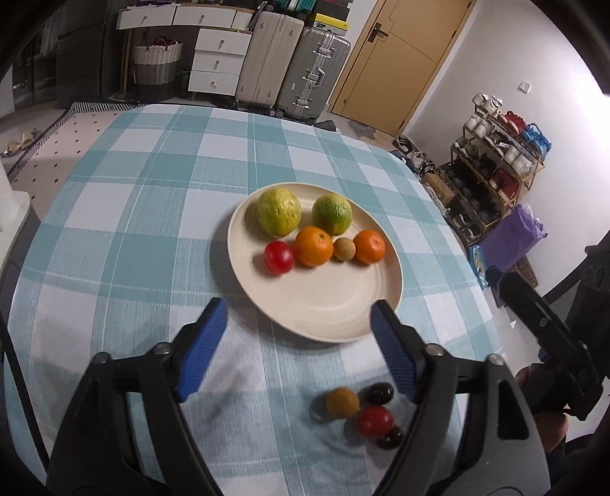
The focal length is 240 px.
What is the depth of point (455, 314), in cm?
31.9
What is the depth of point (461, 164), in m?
1.654
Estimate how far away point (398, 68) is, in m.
1.835
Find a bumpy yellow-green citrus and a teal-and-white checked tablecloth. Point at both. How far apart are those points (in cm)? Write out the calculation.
Bumpy yellow-green citrus: pixel (277, 211), depth ≈ 25.2 cm
Teal-and-white checked tablecloth: pixel (153, 229), depth ≈ 23.5 cm
Gap in the image plane ≈ 14.8 cm
Depth gap = 25.2 - 23.5 = 1.7 cm
Straight-line distance = sqrt(gap in the image plane^2 + depth gap^2) = sqrt(14.8^2 + 1.7^2) = 14.9 cm
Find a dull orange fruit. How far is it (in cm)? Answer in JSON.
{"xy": [342, 401], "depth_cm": 16.6}
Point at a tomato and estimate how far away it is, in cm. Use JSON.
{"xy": [374, 421], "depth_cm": 15.8}
